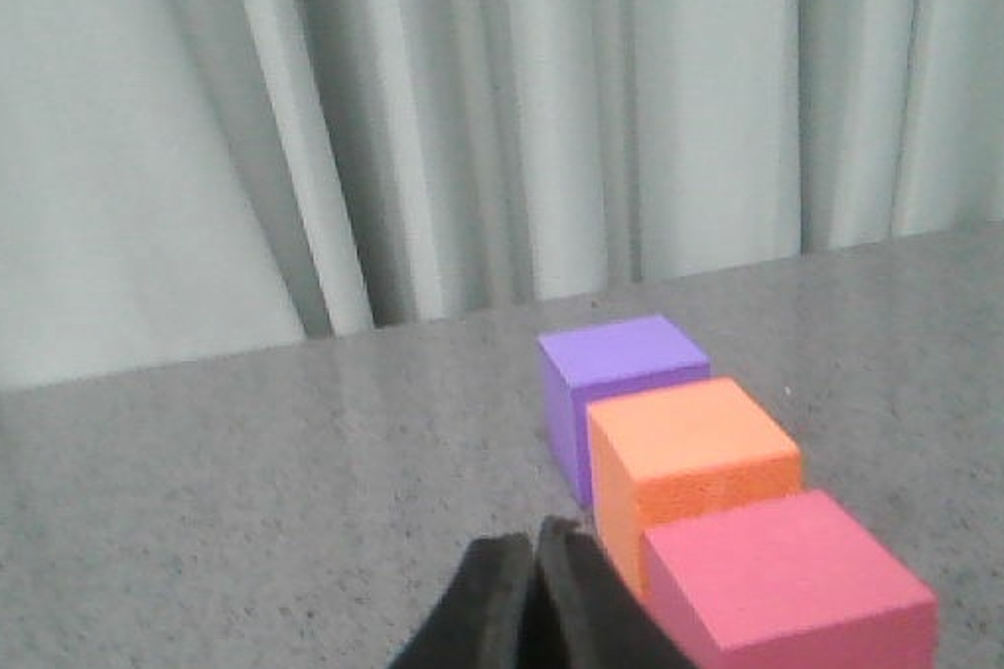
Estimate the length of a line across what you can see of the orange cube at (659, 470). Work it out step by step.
Actual size: about 7.6 cm
Edge pixels: (596, 514), (757, 404)
Size in pixels = sqrt((757 - 596)^2 + (514 - 404)^2) = 195 px
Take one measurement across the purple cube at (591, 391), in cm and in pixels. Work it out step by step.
Actual size: about 7.4 cm
Edge pixels: (550, 435), (661, 317)
Size in pixels = sqrt((661 - 550)^2 + (435 - 317)^2) = 162 px
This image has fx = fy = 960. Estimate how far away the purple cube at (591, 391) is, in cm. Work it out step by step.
Depth = focal length * actual size / size in pixels = 960 * 7.4 / 162 = 43.9 cm
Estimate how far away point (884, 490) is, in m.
0.403
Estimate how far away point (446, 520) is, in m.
0.421
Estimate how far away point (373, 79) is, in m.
0.618
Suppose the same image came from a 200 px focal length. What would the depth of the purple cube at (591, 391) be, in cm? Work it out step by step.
Depth = focal length * actual size / size in pixels = 200 * 7.4 / 162 = 9.1 cm
